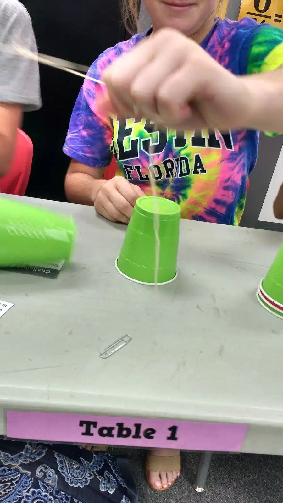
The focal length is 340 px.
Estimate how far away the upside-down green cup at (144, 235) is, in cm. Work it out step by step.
Edge pixels: (148, 196), (148, 284)
True size ≈ 11.9 cm
Size in the image = 284 - 196 = 88 px
Distance from the camera = focal length * true size / size in the image = 340 * 11.9 / 88 = 46.0 cm
